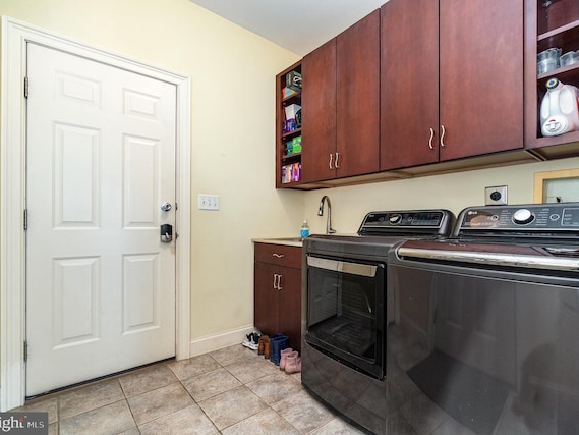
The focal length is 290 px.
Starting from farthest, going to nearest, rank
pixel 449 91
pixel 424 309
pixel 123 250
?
pixel 123 250, pixel 449 91, pixel 424 309

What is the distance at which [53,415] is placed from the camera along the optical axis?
1.55m

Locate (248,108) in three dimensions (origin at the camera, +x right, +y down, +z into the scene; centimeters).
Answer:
(-35, -96, 254)

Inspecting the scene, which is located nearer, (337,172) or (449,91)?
(449,91)

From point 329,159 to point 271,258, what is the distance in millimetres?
908

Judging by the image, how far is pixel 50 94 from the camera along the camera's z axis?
1.75 metres

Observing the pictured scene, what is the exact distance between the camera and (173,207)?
7.08 ft

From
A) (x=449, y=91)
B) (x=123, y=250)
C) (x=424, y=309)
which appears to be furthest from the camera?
(x=123, y=250)

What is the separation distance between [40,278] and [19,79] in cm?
111

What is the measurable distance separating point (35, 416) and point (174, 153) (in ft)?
5.51

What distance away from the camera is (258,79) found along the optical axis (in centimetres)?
261

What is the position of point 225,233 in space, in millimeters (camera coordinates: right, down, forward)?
(-526, 135, 2409)

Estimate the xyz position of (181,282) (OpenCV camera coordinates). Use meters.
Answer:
(-0.80, 0.49, 2.18)

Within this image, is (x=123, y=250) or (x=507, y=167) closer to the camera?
(x=507, y=167)

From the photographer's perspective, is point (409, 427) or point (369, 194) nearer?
point (409, 427)

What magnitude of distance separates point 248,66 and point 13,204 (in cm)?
192

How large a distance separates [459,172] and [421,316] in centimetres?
111

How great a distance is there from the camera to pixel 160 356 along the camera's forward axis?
6.91 feet

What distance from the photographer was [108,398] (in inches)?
66.5

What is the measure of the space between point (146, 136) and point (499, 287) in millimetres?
2191

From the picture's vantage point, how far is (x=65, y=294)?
179cm

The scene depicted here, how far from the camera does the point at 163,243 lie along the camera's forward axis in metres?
2.12

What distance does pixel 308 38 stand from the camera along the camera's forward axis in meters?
2.57
